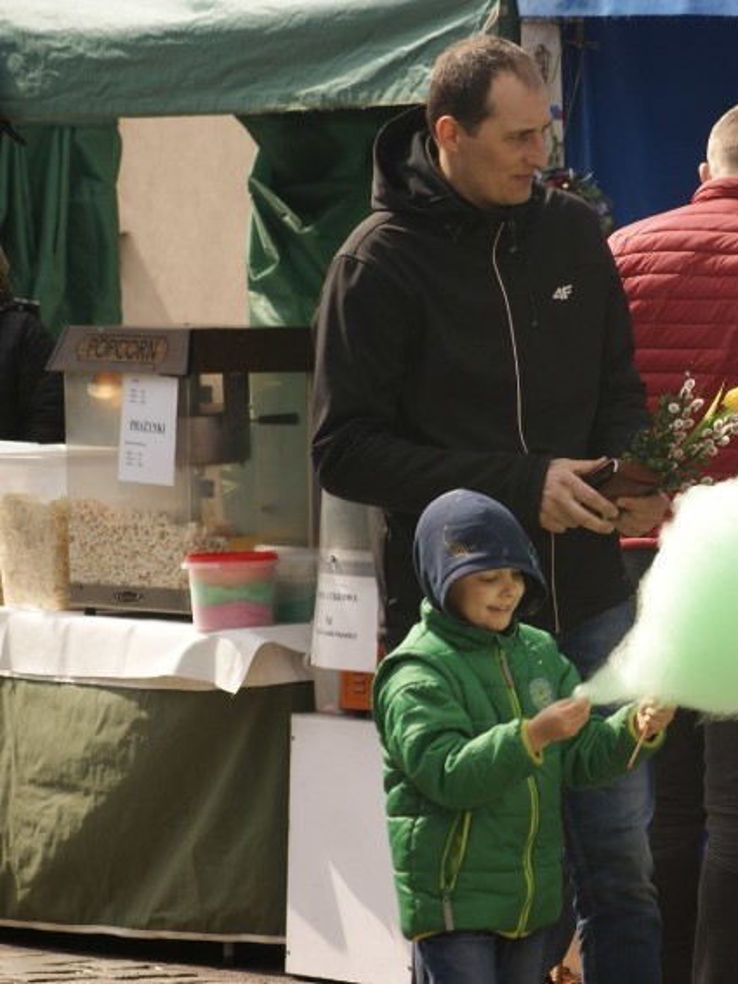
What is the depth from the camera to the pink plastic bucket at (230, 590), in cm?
1232.0
